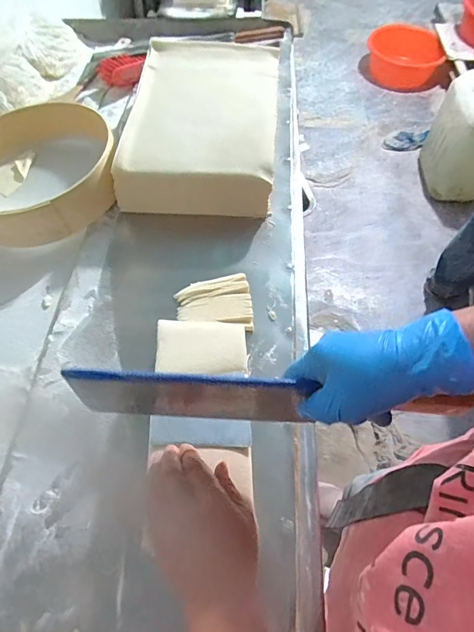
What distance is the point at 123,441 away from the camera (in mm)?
523

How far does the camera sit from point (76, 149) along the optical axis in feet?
2.603

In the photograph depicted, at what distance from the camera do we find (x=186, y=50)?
31.58 inches

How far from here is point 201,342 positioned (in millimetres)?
489

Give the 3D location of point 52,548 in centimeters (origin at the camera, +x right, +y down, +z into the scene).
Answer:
(-20.6, 25.9, 46.3)

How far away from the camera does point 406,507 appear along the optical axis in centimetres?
29.2

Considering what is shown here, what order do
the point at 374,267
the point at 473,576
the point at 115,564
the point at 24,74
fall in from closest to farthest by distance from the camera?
the point at 473,576
the point at 115,564
the point at 24,74
the point at 374,267

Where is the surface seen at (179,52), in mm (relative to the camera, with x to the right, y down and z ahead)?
(-110, -508, 800)

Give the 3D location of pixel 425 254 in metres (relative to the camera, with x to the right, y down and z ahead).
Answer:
(0.822, -0.270, 1.813)

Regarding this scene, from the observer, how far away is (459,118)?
176.6cm

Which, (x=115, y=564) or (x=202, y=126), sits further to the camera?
(x=202, y=126)

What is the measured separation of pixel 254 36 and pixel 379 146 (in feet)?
4.906

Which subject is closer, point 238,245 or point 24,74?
point 238,245

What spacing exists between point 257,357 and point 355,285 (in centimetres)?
126.6

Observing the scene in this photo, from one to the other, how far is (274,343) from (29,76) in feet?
2.833

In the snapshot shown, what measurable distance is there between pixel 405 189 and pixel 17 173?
1.880m

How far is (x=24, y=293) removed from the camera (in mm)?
667

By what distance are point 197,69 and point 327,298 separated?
108.4 cm

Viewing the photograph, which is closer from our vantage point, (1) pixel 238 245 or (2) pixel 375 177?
(1) pixel 238 245

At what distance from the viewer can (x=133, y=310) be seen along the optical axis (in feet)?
2.045

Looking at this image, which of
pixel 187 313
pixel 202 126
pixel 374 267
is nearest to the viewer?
pixel 187 313

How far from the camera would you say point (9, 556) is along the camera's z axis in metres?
0.460

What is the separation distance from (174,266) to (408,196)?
178.8 centimetres
